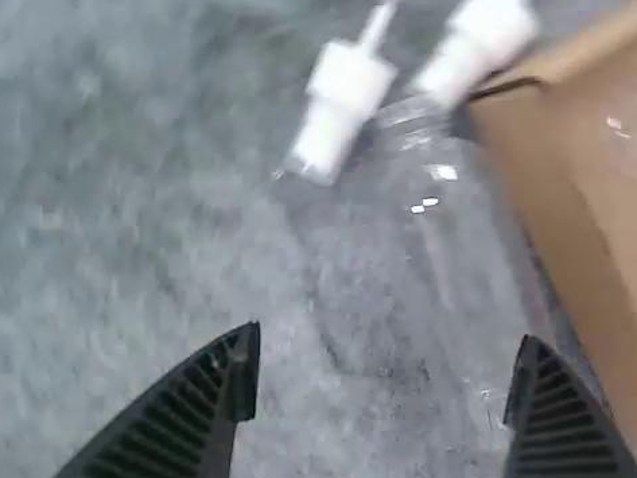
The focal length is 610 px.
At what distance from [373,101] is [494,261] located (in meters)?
0.071

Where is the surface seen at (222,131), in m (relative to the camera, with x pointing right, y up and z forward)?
(-0.032, 0.036, 0.203)

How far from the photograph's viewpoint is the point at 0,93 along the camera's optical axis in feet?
0.639

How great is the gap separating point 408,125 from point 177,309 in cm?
10.1

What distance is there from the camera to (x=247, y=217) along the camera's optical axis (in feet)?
0.675

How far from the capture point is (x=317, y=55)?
206 millimetres

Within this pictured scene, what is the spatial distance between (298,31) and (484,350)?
12.9 cm

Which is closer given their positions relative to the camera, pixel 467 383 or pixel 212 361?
pixel 212 361

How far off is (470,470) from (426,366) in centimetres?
4.2

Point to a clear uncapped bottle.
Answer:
(454, 234)

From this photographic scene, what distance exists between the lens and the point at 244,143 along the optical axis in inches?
8.04

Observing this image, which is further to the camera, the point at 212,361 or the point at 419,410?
the point at 419,410

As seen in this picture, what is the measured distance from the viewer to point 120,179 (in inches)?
7.88

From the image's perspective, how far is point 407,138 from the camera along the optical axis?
21.0 centimetres

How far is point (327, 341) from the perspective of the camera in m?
0.211

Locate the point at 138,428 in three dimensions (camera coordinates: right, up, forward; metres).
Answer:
(-0.030, -0.032, 0.103)

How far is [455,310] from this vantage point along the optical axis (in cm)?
21.5
